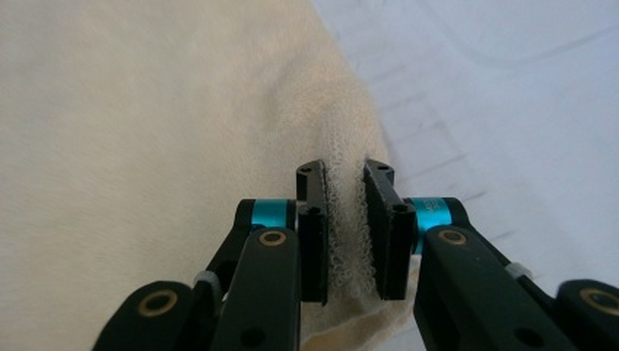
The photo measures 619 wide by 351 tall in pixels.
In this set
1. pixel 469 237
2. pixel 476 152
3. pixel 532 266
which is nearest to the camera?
pixel 469 237

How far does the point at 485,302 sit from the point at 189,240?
127 millimetres

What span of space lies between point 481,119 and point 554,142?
33 mm

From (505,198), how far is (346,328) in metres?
0.09

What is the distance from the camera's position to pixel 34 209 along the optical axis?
0.17 m

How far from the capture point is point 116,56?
0.667ft

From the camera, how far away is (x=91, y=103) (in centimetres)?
19.2

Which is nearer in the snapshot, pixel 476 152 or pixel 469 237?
pixel 469 237

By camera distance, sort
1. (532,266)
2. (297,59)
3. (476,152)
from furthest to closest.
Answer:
(297,59) > (476,152) > (532,266)

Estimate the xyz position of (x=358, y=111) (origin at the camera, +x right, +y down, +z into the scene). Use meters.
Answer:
(0.022, -0.029, 0.144)

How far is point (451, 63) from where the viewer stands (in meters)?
0.17

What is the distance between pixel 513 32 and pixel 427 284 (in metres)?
0.17

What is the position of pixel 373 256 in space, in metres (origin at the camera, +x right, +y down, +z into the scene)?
(0.019, 0.024, 0.093)

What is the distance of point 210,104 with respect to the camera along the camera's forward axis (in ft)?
0.57

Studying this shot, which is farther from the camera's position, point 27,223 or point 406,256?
point 27,223

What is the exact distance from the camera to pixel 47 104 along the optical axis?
0.20 meters

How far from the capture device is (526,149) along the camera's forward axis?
14.7cm

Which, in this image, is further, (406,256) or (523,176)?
(523,176)

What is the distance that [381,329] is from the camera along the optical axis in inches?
3.79

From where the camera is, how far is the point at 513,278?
57mm

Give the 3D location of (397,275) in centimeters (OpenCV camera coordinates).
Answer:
(2.2, 2.5, 8.0)

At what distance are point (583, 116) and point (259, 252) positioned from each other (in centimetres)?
17.1
